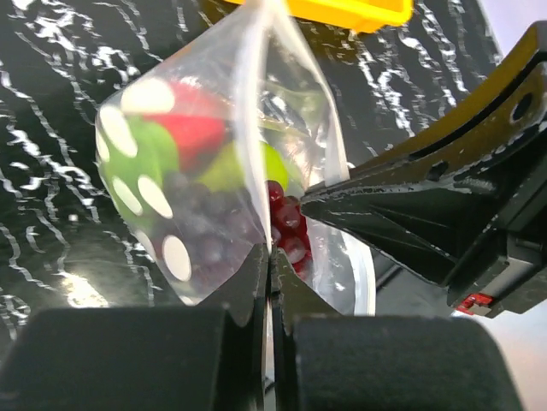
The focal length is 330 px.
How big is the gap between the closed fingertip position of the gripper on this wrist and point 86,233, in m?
0.27

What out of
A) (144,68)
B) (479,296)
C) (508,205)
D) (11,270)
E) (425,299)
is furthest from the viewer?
(425,299)

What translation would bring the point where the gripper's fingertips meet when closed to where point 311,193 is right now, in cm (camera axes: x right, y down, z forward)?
(2.1, -2.7, 2.5)

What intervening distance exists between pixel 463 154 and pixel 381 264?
390 millimetres

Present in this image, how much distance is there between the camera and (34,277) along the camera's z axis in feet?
1.06

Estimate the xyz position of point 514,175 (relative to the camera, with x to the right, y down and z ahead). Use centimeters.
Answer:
(7.7, -1.0, 10.6)

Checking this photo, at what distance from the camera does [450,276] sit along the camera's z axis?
14.9 centimetres

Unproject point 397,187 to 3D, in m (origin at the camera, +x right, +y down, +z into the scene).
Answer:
(0.050, -0.008, 0.135)

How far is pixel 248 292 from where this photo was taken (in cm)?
9.0

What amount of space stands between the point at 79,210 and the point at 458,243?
13.38 inches

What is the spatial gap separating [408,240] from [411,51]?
0.45 metres

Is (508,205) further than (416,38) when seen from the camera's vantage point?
No

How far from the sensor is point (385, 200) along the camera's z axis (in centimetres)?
14.8

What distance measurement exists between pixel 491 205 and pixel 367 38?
430 millimetres

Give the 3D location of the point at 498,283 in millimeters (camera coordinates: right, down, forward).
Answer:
(84, 28, 124)

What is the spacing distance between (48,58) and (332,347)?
0.41m

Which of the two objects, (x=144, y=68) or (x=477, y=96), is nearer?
(x=477, y=96)

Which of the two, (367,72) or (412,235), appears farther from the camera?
(367,72)

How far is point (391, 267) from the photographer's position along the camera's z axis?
0.49 meters

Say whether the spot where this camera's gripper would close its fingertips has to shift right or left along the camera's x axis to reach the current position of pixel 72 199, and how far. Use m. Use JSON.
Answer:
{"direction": "left", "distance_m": 0.203}

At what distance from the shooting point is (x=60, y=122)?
33.2 cm

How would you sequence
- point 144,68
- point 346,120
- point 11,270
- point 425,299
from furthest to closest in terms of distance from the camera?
1. point 425,299
2. point 346,120
3. point 144,68
4. point 11,270

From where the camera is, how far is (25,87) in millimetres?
321

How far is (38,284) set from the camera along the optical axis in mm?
324

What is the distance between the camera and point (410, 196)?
0.458ft

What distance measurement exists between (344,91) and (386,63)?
3.51 inches

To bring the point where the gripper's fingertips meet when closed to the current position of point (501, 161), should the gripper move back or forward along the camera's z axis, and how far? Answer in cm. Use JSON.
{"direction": "back", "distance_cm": 4.8}
